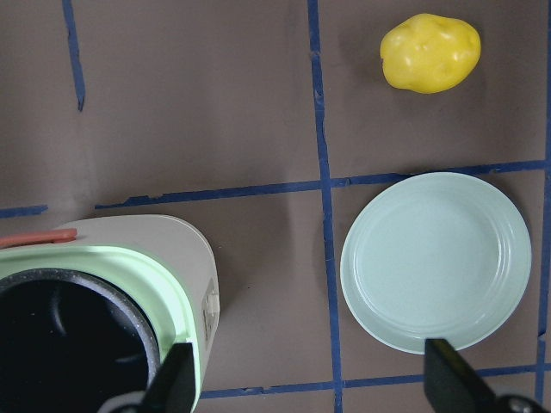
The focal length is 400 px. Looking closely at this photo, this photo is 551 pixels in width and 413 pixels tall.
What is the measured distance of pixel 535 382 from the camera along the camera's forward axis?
467mm

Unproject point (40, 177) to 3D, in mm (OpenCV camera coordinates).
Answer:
(-258, -28, 425)

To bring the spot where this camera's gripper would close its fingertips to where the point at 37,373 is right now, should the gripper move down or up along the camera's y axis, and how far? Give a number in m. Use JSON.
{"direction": "down", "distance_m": 0.079}

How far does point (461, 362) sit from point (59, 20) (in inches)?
17.89

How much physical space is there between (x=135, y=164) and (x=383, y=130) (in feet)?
0.86

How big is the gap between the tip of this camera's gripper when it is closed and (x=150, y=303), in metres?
0.14

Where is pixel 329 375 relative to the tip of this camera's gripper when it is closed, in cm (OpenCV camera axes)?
(4.6, 14.1, 30.5)

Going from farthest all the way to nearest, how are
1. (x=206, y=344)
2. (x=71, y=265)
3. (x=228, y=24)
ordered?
(x=228, y=24), (x=206, y=344), (x=71, y=265)

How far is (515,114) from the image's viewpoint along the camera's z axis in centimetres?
41.1

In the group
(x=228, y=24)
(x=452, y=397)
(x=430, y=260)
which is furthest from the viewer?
(x=430, y=260)

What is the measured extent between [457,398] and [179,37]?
1.284 feet

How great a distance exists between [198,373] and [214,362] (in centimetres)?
18.4

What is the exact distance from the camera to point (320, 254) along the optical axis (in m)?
0.44

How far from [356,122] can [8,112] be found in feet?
1.19

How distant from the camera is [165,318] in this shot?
0.26 meters

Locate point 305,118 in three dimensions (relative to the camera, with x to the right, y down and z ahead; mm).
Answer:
(25, -89, 413)

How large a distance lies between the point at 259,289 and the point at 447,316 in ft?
0.69

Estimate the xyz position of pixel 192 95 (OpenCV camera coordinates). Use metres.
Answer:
(-0.091, -0.111, 0.409)

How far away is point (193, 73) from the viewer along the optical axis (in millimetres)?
405

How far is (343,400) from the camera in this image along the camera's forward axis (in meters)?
0.47

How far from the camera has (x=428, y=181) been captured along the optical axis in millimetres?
408

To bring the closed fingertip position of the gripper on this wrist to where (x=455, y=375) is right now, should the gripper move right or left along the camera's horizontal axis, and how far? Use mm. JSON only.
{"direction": "right", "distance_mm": 43}

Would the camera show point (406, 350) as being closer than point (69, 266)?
No

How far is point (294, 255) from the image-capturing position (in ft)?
1.44

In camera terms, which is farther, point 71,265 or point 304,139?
point 304,139

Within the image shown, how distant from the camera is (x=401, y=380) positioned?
46.6 centimetres

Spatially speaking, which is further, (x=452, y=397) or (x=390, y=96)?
(x=390, y=96)
